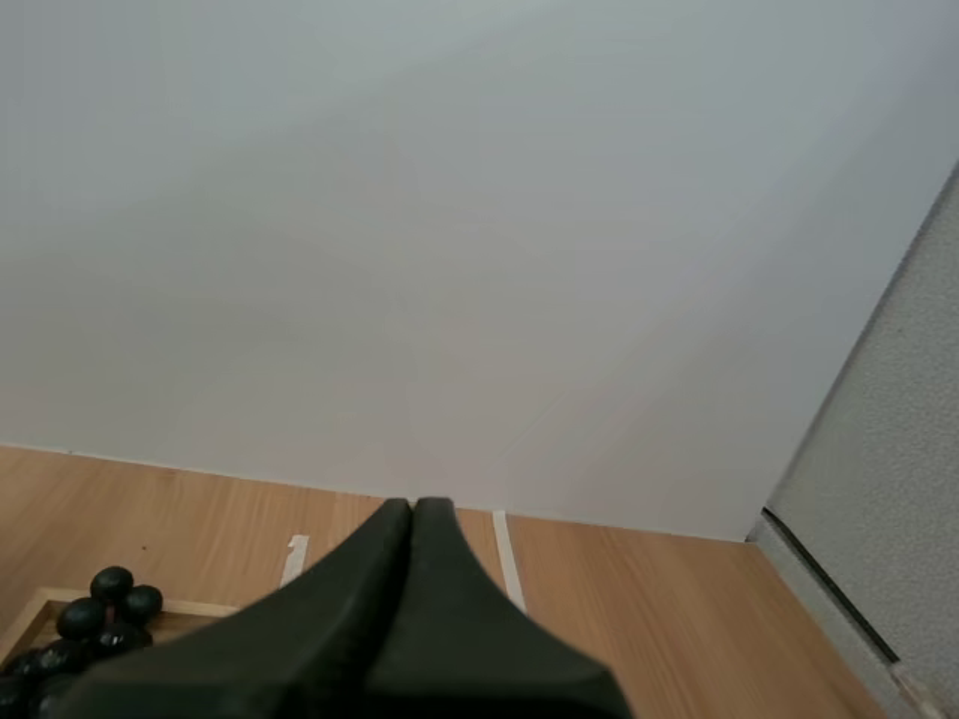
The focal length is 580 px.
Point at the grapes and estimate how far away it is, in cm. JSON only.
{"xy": [98, 607], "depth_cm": 29.4}
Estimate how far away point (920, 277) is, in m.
0.441
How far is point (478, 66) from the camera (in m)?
0.362
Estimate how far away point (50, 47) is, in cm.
33.4
